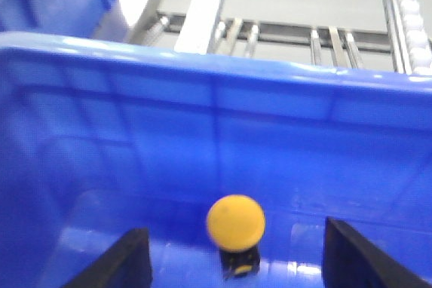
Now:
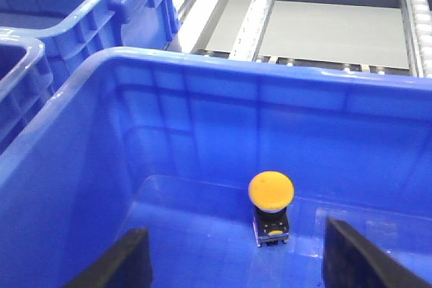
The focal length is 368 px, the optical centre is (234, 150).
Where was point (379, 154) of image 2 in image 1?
[371, 167]
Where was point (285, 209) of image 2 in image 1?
[254, 244]
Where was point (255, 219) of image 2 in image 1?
[218, 249]
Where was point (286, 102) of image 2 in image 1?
[253, 108]
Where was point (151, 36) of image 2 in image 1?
[83, 3]
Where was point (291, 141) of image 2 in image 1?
[260, 153]
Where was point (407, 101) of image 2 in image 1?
[413, 107]
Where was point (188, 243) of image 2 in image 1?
hidden
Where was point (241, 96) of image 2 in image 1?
[191, 100]
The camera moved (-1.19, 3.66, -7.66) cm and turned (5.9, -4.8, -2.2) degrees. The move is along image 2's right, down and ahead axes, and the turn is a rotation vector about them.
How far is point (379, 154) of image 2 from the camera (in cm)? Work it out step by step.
Match in image 1: (371, 167)
Lens distortion: small
With the camera's turn undone = (371, 167) rotated by (-5.9, 4.8, 2.2) degrees = (408, 213)
Parallax in y = 213 - 154 = 59 px
Pixels from centre = 213 - 150 = 63 px
Depth = (focal length * move down - pixels from centre * move ahead) / parallax = (368 * 3.66 - 63 * (-7.66)) / 59 = (1346.88 - (-482.58)) / 59 = 1829.46 / 59 = 31.0 cm
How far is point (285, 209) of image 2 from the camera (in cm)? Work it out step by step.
Match in image 1: (254, 244)
Lens distortion: small
With the camera's turn undone = (254, 244) rotated by (-5.9, 4.8, 2.2) degrees = (282, 288)
Parallax in y = 288 - 209 = 79 px
Pixels from centre = 288 - 150 = 138 px
Depth = (focal length * move down - pixels from centre * move ahead) / parallax = (368 * 3.66 - 138 * (-7.66)) / 79 = (1346.88 - (-1057.08)) / 79 = 2403.96 / 79 = 30.4 cm
